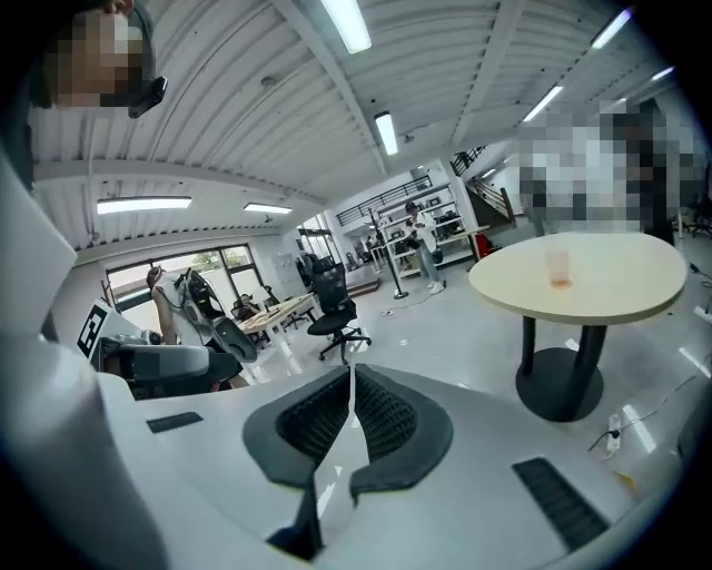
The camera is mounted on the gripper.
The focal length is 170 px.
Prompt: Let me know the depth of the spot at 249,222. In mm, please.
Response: Around 3957 millimetres.

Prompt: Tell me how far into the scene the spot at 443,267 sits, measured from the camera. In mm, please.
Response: Around 3796 millimetres.

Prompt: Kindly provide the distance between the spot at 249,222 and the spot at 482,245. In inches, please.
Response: Around 227.5 inches.

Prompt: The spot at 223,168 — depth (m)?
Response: Around 1.797 metres.

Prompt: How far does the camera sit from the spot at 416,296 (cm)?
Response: Around 279.0 centimetres.

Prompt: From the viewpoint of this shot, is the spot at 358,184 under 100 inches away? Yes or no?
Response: No.

